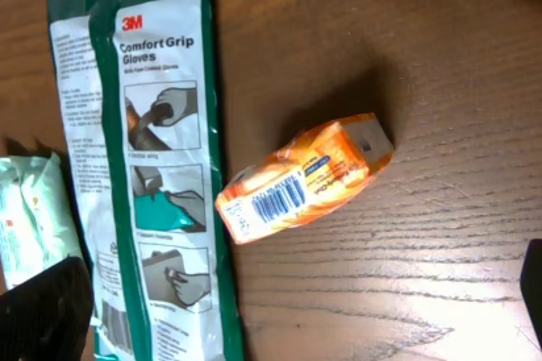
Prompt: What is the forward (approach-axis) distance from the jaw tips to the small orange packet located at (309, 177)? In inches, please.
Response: 3.0 in

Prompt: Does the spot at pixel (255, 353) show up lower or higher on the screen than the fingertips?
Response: lower

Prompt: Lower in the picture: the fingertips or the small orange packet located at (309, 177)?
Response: the fingertips

